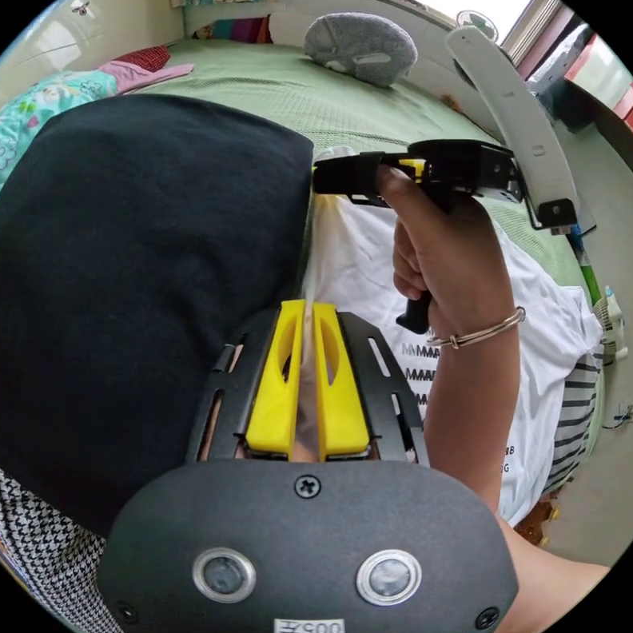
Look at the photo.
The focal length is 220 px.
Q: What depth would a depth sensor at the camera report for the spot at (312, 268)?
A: Looks like 27.5 cm.
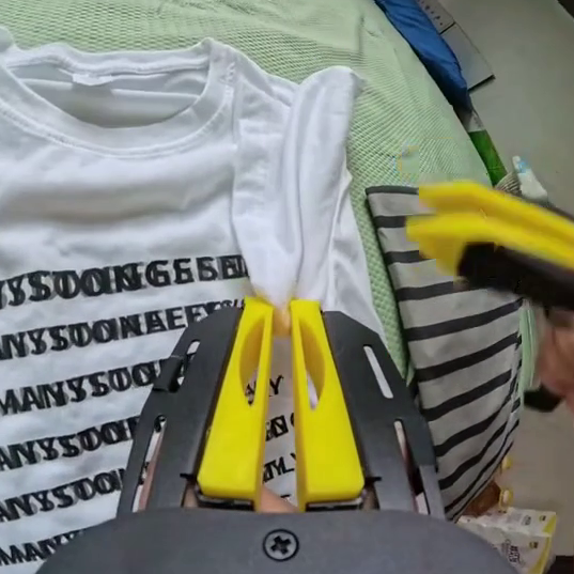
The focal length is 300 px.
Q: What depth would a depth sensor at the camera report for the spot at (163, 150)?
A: Looks like 23.5 cm.
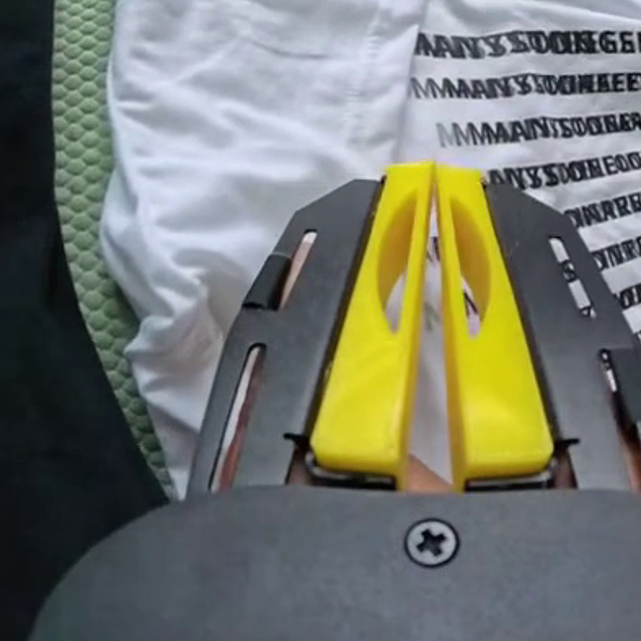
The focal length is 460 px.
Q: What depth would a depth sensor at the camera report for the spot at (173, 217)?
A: Looks like 18.9 cm.
